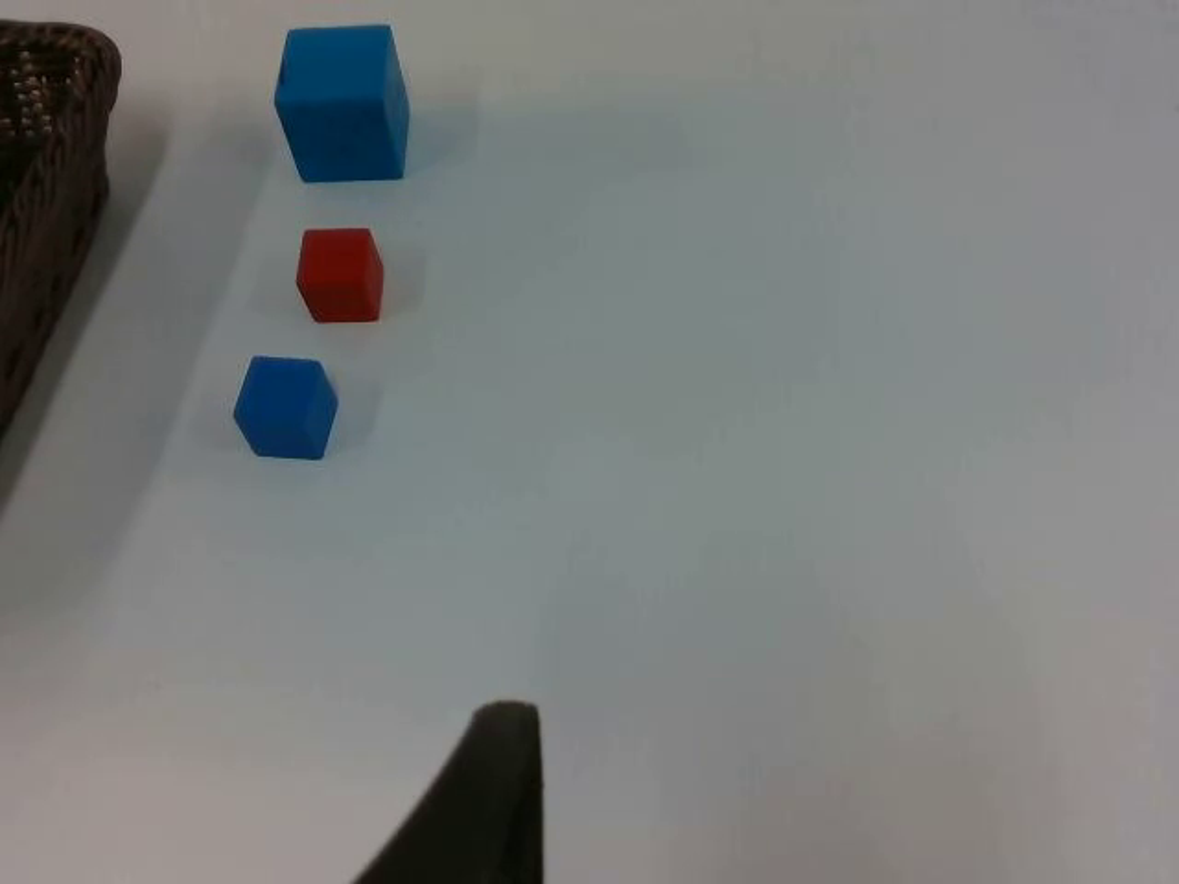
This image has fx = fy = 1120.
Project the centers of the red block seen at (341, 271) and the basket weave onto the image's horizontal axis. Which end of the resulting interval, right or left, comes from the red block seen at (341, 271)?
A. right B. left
A. right
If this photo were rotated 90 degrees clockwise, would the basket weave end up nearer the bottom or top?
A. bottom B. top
B. top
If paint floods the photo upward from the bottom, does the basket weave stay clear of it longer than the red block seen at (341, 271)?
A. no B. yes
B. yes
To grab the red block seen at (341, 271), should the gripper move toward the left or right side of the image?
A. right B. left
B. left
